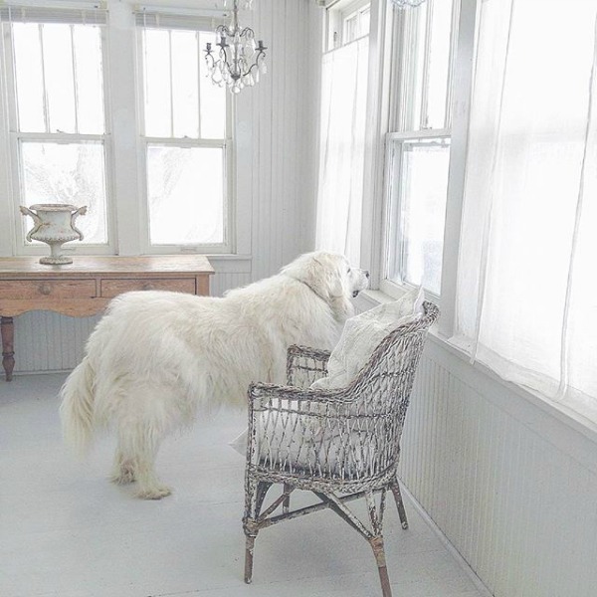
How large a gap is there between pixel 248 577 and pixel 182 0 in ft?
11.0

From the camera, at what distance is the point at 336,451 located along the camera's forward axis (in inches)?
78.8

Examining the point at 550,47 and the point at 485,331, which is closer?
the point at 550,47

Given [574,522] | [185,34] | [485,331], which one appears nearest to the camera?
[574,522]

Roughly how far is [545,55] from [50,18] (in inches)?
128

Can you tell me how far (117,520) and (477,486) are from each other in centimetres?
136

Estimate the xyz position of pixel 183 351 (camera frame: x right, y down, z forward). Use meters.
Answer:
(-0.45, 0.21, 2.51)

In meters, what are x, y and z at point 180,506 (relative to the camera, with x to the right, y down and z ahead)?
(-0.48, 0.84, 2.59)

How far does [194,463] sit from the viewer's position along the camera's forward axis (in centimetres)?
299

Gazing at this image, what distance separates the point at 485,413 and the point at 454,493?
41cm

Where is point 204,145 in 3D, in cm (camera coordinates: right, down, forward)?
(-62, -101, 424)

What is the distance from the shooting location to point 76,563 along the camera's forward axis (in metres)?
2.20

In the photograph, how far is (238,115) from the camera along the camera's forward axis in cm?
417

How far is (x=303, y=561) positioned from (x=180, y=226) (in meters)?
2.65

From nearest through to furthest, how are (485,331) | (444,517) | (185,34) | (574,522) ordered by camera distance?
(574,522) → (485,331) → (444,517) → (185,34)

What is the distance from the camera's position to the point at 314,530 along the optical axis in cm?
243

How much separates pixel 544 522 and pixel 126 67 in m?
3.47

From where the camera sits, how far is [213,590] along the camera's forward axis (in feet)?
6.77

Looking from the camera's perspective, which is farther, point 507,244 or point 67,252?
point 67,252

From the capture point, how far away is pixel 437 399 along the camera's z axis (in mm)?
2389

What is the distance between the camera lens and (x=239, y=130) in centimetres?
420

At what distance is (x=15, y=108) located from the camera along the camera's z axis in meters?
3.93
